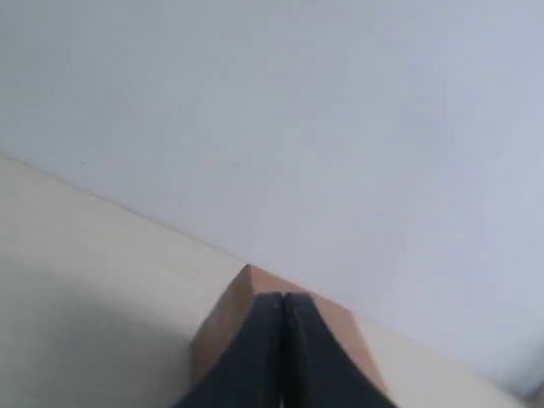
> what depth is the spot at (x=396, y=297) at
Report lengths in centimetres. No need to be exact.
It's roughly 82 cm from the lens.
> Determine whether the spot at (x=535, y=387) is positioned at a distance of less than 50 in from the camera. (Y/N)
Y
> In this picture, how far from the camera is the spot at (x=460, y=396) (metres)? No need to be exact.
Approximately 0.81 m.
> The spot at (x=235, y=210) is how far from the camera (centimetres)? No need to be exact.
I'd estimate 71 cm.
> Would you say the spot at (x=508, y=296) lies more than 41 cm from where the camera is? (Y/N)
Y
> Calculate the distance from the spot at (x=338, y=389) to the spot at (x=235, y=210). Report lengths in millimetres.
Roughly 637 mm in a straight line.
